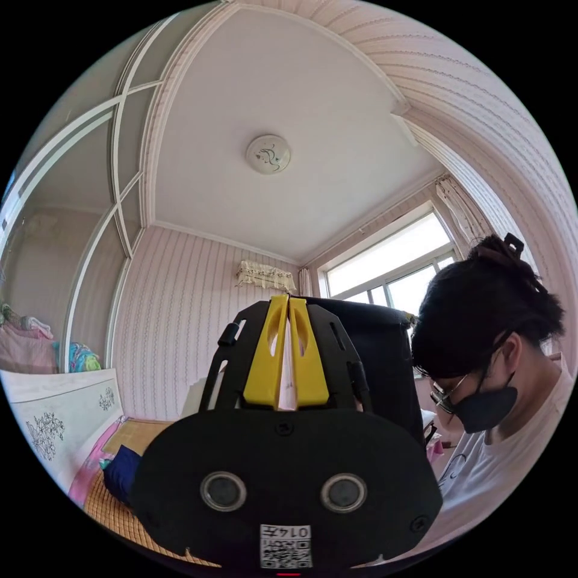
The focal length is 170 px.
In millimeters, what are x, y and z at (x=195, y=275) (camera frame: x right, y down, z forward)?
(-1423, -287, 2268)

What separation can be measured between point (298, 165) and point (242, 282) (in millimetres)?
1828

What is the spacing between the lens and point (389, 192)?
2.09 metres

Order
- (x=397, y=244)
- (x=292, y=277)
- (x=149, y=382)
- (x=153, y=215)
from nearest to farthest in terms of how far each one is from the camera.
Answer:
(x=149, y=382) → (x=153, y=215) → (x=397, y=244) → (x=292, y=277)

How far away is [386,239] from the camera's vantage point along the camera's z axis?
2.62 meters

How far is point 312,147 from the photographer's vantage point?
1.49m

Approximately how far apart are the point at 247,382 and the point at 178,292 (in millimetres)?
2534

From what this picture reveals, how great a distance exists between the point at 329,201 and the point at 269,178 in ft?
3.06

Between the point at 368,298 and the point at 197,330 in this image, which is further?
the point at 368,298

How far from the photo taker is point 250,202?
210.2 centimetres

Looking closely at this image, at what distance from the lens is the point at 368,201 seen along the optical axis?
88.48 inches

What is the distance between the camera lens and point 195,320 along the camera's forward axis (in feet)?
6.84

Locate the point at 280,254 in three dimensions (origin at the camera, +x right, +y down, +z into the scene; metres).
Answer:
(-0.218, -0.776, 3.246)

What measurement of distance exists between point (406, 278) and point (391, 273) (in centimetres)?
25.6

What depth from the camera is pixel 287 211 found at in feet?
7.66

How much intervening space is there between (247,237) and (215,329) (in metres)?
1.58

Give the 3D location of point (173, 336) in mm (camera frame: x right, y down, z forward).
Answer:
(-1530, 537, 1853)

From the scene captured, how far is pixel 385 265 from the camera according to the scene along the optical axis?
2.58 meters

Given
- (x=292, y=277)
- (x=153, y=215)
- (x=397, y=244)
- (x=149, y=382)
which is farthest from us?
(x=292, y=277)

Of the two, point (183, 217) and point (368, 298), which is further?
point (368, 298)

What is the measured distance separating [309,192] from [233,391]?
247.4 cm

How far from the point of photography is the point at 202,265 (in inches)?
93.57

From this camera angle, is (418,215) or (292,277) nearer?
(418,215)
